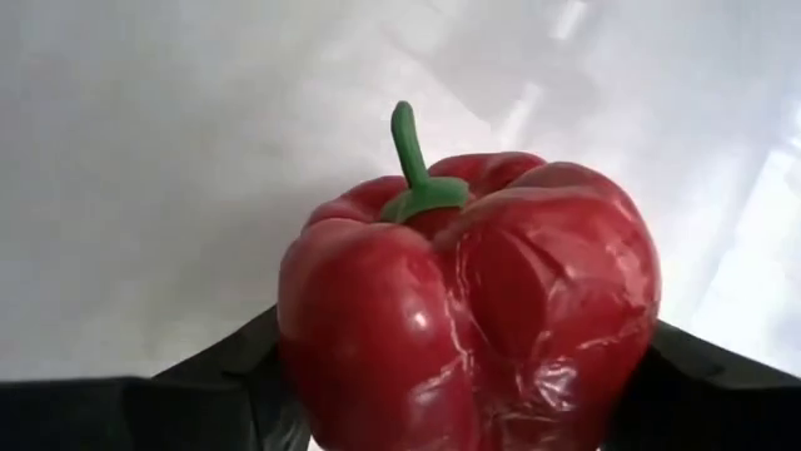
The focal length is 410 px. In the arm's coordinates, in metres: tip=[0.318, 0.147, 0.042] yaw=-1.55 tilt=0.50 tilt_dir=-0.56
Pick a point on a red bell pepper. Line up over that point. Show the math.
Red bell pepper: at (468, 292)
Spot straight below the gripper: (442, 298)
Gap right in the picture ≈ -0.012 m (measured parallel to the ground, though from here the point appears right of the landing spot)
Gap up in the picture ≈ 0.006 m
Picture right, in the arm's axes = (cos(yaw), sin(yaw)) = (cos(-1.55), sin(-1.55)) = (0.021, -1.000)
Picture up, in the arm's axes = (-sin(yaw), cos(yaw)) = (1.000, 0.021)
Move = gap right × picture right + gap up × picture up = -0.012 × (0.021, -1.000) + 0.006 × (1.000, 0.021) = (0.006, 0.012) m
New position = tip + move = (0.318, 0.147) + (0.006, 0.012) = (0.324, 0.159) m
Distance to move = √(0.006² + 0.012²) = 0.013 m
Lined up already (within 0.02 m)? 0.013 < 0.02, so yes
